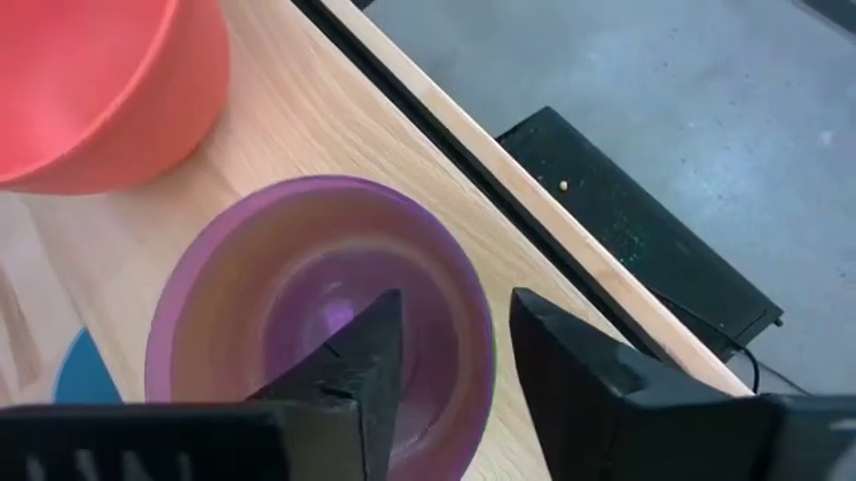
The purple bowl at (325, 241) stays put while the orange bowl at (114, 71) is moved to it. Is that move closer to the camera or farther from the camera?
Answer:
closer
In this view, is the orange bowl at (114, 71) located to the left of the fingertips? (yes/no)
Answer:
yes
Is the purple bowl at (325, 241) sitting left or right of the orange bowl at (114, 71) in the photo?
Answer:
right
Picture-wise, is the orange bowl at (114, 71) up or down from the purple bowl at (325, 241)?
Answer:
up
